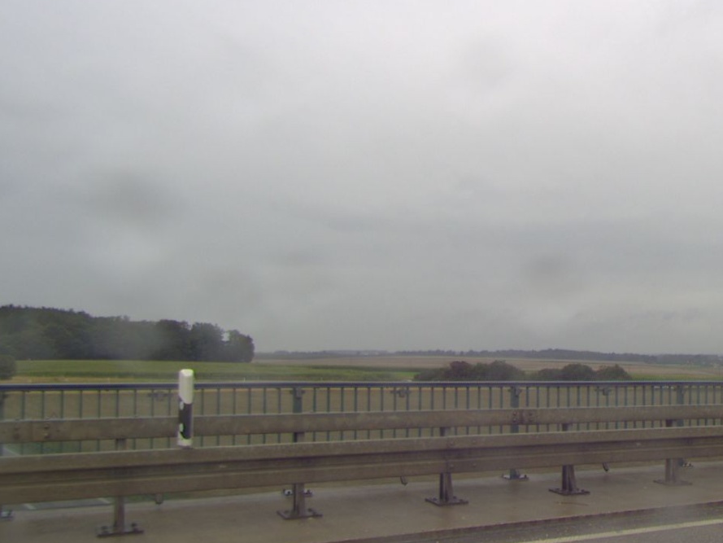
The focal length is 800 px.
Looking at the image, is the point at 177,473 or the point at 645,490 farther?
the point at 645,490

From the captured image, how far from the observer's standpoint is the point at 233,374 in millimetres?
7511

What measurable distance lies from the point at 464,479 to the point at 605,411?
158 centimetres

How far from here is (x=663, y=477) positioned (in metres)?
7.77

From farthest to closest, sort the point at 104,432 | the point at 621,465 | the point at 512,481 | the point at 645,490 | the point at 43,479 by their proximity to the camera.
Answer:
the point at 621,465
the point at 512,481
the point at 645,490
the point at 104,432
the point at 43,479

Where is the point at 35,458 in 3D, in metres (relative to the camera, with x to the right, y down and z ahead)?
(-2.15, 1.23, 5.87)

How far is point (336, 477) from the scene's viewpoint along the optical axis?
7.75 meters

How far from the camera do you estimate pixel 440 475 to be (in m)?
7.12

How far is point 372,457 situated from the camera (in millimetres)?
6675

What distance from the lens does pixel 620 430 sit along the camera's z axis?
24.8 feet

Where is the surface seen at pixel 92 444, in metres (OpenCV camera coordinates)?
(-2.14, 1.38, 7.03)

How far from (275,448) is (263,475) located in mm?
219

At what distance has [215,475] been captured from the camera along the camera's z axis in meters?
6.24

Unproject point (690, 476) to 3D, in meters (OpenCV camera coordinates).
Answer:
(3.38, 2.02, 7.73)

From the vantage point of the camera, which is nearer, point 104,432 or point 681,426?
point 104,432

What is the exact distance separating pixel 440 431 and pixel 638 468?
9.17ft

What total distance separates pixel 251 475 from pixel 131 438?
1.34m

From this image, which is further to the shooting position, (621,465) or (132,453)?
(621,465)

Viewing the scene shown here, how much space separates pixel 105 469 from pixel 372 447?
78.5 inches

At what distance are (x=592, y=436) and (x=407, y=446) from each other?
1.93 metres

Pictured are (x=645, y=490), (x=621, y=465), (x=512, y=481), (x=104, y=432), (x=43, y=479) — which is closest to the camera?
(x=43, y=479)

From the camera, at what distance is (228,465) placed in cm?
630

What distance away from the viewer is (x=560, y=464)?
7462 millimetres
